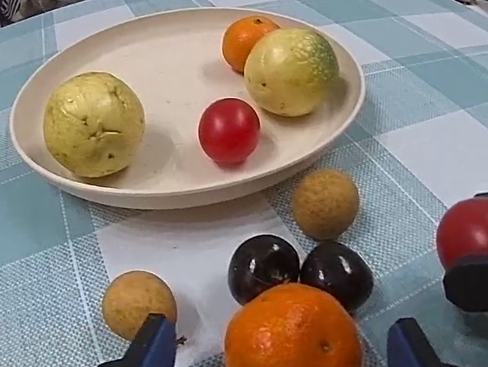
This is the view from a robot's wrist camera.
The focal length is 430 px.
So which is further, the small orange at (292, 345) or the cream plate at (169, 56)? the cream plate
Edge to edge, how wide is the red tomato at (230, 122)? 2.9 centimetres
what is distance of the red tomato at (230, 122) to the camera 18.6 centimetres
